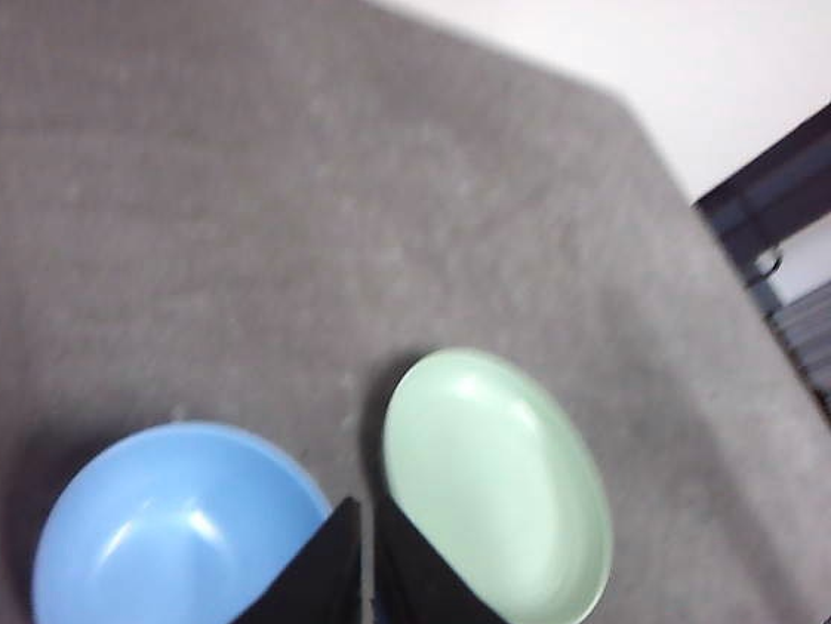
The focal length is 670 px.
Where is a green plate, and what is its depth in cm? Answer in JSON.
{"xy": [494, 473], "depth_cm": 49.2}
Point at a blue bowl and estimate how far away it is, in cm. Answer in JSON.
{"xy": [177, 525], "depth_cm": 33.7}
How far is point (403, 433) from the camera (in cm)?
45.2
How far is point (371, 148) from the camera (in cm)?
61.6
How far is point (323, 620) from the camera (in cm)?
8.1
